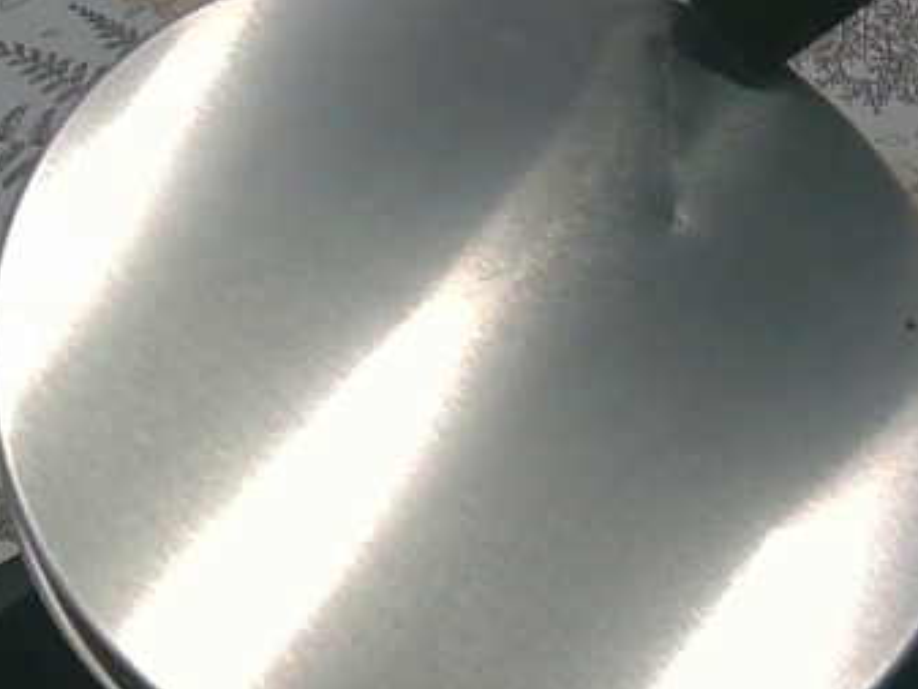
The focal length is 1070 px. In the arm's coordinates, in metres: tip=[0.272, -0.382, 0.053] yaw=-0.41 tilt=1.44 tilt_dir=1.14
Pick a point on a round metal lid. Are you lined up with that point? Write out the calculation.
Round metal lid: at (488, 385)
Spot straight below the gripper: (429, 550)
Error right in the image ≈ -0.003 m
Error up in the image ≈ -0.016 m (measured parallel to the ground, though from here the point appears above the landing spot)
Image right, in the arm's axes = (cos(yaw), sin(yaw)) = (cos(-0.41), sin(-0.41)) = (0.917, -0.399)
Image up, in the arm's axes = (-sin(yaw), cos(yaw)) = (0.399, 0.917)
Move = error right × image right + error up × image up = -0.003 × (0.917, -0.399) + (-0.016) × (0.399, 0.917) = (-0.009, -0.013) m
Target = tip + move = (0.272, -0.382) + (-0.009, -0.013) = (0.263, -0.395) m
Distance to move = √((-0.009)² + (-0.013)²) = 0.016 m
Lined up (within 0.02 m)? 0.016 < 0.02, so yes
